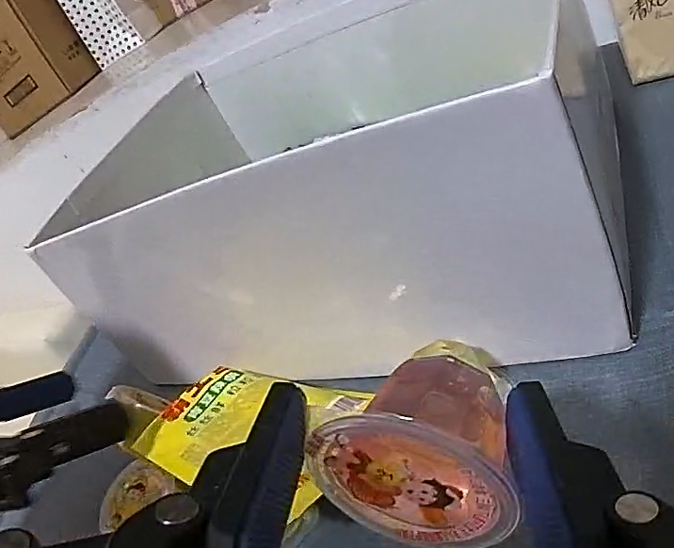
(1) the camera and the pink jelly cup at pixel (426,471) more than 4 centimetres apart? Yes or no?
Solution: Yes.
(2) Where along the depth axis is the large white box at pixel (337,259), counting from the camera? A rough figure will do. Write numbers in words.
Solution: Twenty-one centimetres.
(3) Depth to the surface at (470,267), please. A rough figure will do. Write numbers in words.
Solution: Twenty centimetres.
(4) Which one is farther, camera-wise: the surface at (15,462) or the surface at (187,12)?
Solution: The surface at (187,12).
(5) Between the yellow snack packet at pixel (215,414) and the surface at (498,482), which is at greater depth?
Solution: The yellow snack packet at pixel (215,414).
(6) How far away does the surface at (77,115) sit from the point where this was shot? A rough figure will do. Write numbers in words.
Solution: Sixty-one centimetres.
